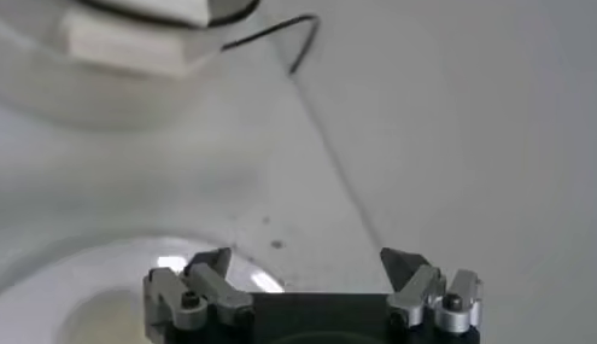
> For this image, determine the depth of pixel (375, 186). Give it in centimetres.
Estimated at 53.3 centimetres.
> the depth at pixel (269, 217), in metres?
Roughly 0.422 metres from the viewpoint.
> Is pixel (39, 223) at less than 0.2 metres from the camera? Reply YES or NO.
NO
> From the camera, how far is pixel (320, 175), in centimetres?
Depth: 49.1 centimetres.
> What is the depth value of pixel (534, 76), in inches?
It's 14.9 inches away.
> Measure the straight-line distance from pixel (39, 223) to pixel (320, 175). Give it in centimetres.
My estimate is 29.9 centimetres.
